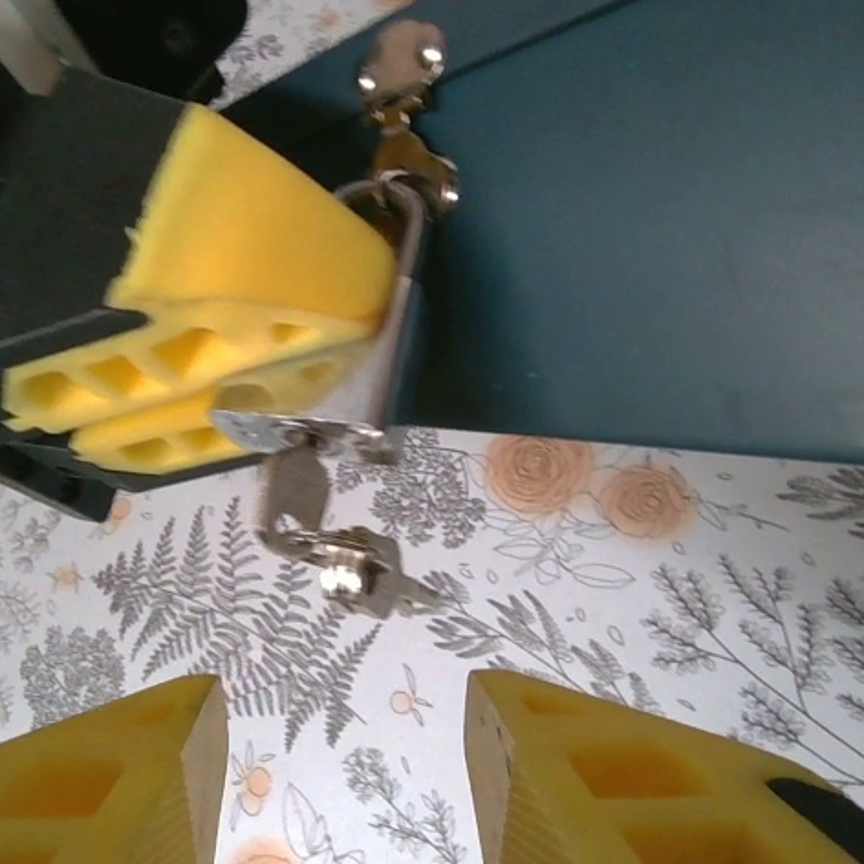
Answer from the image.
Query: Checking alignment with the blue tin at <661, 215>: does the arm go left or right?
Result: Right.
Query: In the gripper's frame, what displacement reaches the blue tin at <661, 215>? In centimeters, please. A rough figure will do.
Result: 4 cm right, 6 cm up, 3 cm forward.
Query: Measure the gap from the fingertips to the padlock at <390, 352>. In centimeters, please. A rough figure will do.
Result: 5 cm.
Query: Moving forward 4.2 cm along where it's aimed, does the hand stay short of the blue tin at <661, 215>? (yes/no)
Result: No.
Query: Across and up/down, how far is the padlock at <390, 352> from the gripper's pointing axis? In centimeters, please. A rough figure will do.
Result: 1 cm right, 4 cm up.
